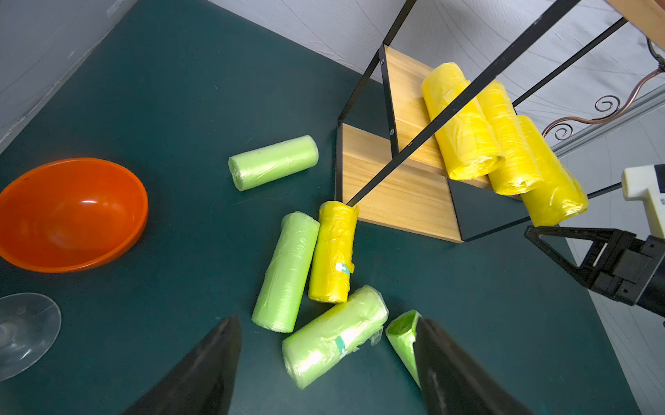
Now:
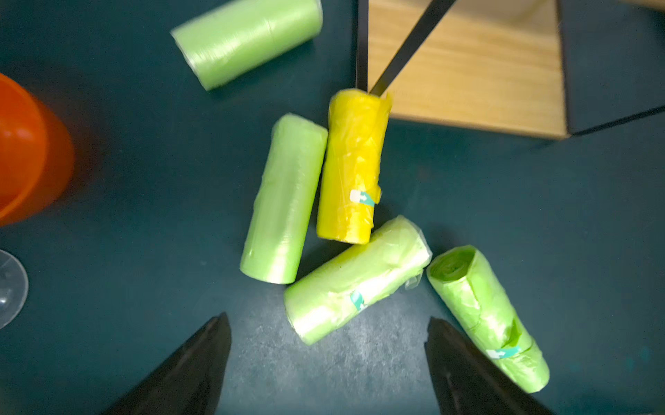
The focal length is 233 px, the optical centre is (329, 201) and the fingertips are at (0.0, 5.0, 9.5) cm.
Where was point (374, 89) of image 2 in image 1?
[349, 202]
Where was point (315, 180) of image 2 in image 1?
[310, 255]
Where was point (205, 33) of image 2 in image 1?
[252, 160]
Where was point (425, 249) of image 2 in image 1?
[384, 307]
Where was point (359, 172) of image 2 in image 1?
[341, 251]
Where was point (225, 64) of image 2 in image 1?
[259, 177]
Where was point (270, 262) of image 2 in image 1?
[278, 312]
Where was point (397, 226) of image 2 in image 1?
[364, 291]
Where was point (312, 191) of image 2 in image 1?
[308, 263]
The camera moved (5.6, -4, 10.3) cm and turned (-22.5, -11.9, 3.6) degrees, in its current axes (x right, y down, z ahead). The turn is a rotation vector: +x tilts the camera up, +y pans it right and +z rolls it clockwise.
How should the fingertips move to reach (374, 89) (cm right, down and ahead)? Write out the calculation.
Same point in image 1: (349, 202)
Lens distortion: small
Without the rotation = (349, 202) rotated by (22.5, 11.9, -3.6) degrees = (401, 100)
Shift in x = 401 - 374 = 27 px
Pixels from centre = 401 - 329 = 72 px
Depth = (focal length * move right - pixels from centre * move ahead) / shift = (233 * 5.6 - 72 * 10.3) / 27 = (1304.8 - 741.6) / 27 = 563.2 / 27 = 20.9 cm
Right of the camera ≈ 4.0 cm
Down from the camera ≈ -9.4 cm
From the fingertips = (right, down, depth) - fingertips = (4.0, -9.4, 20.9) - (0.0, 5.0, 9.5) = (4.0, -14.4, 11.4) cm
Is that point where the fingertips would close? no
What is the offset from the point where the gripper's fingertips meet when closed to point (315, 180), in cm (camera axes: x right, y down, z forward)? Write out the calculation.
Same point in image 1: (310, 255)
Lens distortion: small
Without the rotation = (310, 255) rotated by (22.5, 11.9, -3.6) degrees = (360, 162)
Shift in x = 360 - 315 = 45 px
Pixels from centre = 360 - 329 = 31 px
Depth = (focal length * move right - pixels from centre * move ahead) / shift = (233 * 5.6 - 31 * 10.3) / 45 = (1304.8 - 319.3) / 45 = 985.5 / 45 = 21.9 cm
Right of the camera ≈ -1.3 cm
Down from the camera ≈ -1.8 cm
From the fingertips = (right, down, depth) - fingertips = (-1.3, -1.8, 21.9) - (0.0, 5.0, 9.5) = (-1.3, -6.8, 12.4) cm
Is that point where the fingertips would close? no
